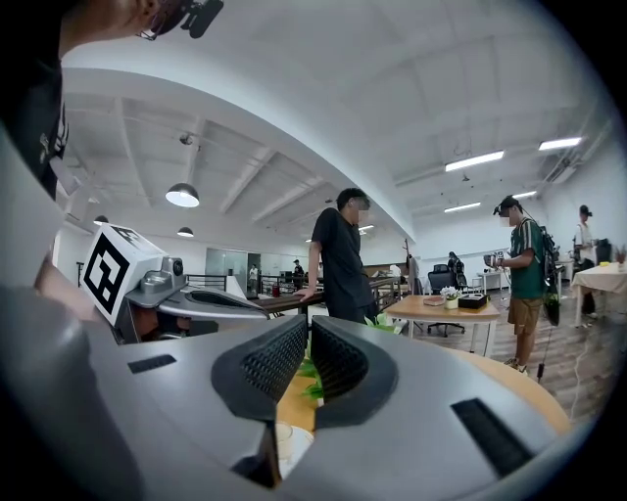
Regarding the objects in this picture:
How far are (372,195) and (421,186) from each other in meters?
2.92

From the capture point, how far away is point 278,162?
3289 millimetres

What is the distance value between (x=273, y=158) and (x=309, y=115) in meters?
2.08

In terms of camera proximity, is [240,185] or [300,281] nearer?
[240,185]

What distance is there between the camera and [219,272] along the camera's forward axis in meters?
5.64

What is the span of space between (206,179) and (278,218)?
129.48 inches

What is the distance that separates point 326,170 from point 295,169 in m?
2.52

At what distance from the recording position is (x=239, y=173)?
3.66 meters

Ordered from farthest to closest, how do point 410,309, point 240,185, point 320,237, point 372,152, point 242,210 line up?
point 242,210, point 240,185, point 372,152, point 410,309, point 320,237

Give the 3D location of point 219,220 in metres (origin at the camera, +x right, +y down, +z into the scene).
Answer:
(-3.973, -1.132, 5.731)

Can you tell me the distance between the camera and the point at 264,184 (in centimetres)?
417.4

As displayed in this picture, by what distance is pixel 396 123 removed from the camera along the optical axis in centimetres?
201.9

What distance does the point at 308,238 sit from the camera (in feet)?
23.91

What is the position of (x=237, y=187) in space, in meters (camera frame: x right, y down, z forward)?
(-2.324, -1.853, 4.146)

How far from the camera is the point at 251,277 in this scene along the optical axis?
592.2 cm

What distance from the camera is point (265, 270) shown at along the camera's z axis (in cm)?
612.3

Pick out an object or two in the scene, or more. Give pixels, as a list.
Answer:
- small white cup [280, 438]
- white dish [300, 446]

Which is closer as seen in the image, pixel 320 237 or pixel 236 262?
pixel 320 237
